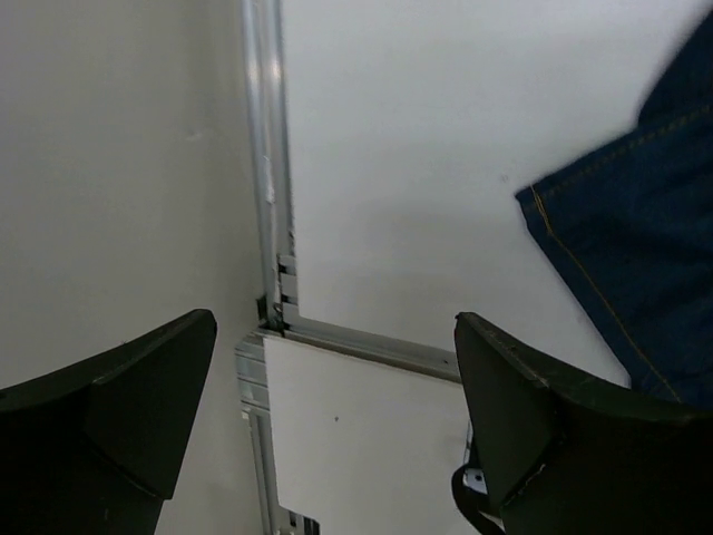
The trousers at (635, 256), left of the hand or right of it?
right
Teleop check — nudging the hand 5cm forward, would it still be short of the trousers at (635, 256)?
yes
